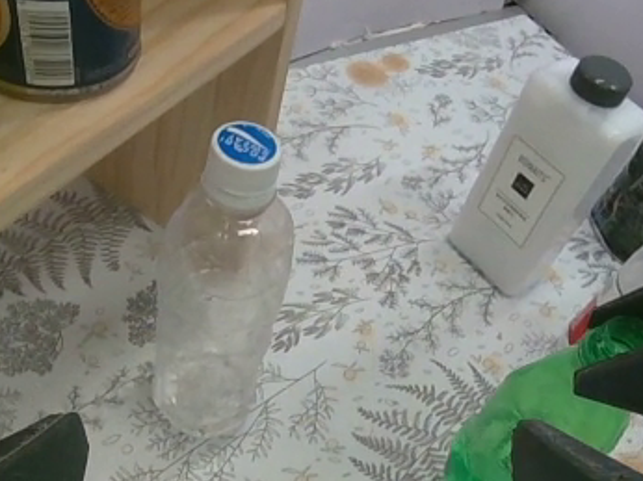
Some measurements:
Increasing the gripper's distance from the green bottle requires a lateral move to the left.
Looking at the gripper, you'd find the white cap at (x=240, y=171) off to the left in this shot.
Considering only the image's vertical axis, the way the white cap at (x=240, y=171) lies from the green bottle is up.
